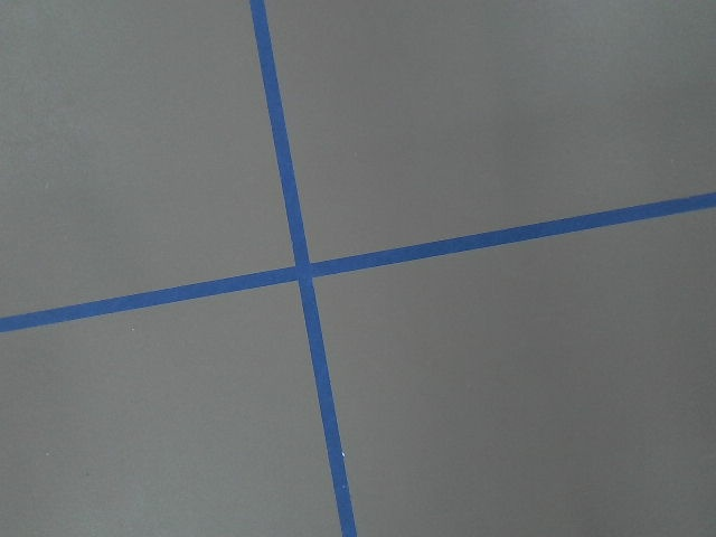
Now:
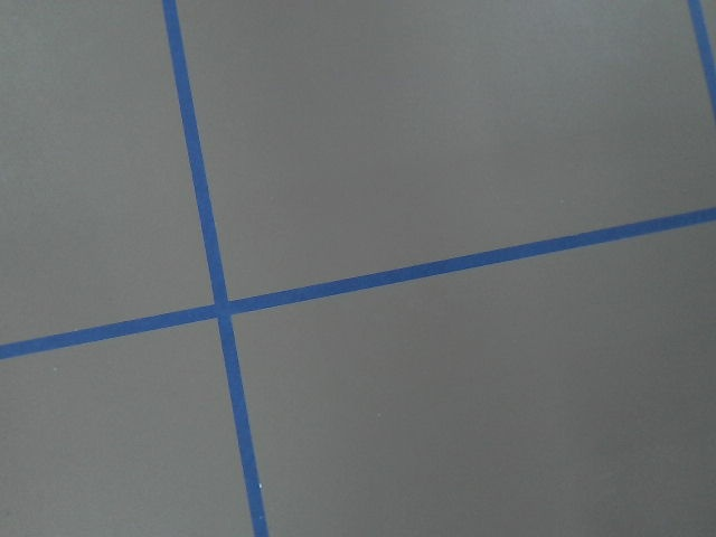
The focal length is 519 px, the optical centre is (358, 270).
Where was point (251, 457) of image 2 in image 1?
[332, 424]
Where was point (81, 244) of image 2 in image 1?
[158, 202]
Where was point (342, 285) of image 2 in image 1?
[430, 249]
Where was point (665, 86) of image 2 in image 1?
out of view
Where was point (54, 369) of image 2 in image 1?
[132, 330]
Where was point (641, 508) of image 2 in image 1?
out of view
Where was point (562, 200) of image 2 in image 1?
[672, 159]
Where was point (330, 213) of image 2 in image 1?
[418, 171]
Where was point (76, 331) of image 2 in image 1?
[155, 292]
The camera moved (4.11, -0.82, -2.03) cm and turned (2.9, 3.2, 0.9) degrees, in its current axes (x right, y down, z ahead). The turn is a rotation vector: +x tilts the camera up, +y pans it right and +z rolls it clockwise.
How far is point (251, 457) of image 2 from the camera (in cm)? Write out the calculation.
Match in image 1: (332, 424)
Lens distortion: small
Without the rotation = (332, 424) rotated by (-2.9, -3.2, -0.9) degrees = (305, 454)
Disparity in x = 305 - 251 = 54 px
Pixels from centre = 305 - 358 = -53 px
Depth = (focal length * move right - pixels from centre * move ahead) / disparity = (519 * 4.11 - (-53) * (-2.03)) / 54 = (2133.09 - 107.59) / 54 = 2025.5 / 54 = 37.5 cm
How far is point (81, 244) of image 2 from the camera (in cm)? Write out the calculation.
Match in image 1: (158, 202)
Lens distortion: small
Without the rotation = (158, 202) rotated by (-2.9, -3.2, -0.9) degrees = (124, 231)
Disparity in x = 124 - 81 = 43 px
Pixels from centre = 124 - 358 = -234 px
Depth = (focal length * move right - pixels from centre * move ahead) / disparity = (519 * 4.11 - (-234) * (-2.03)) / 43 = (2133.09 - 475.02) / 43 = 1658.07 / 43 = 38.6 cm
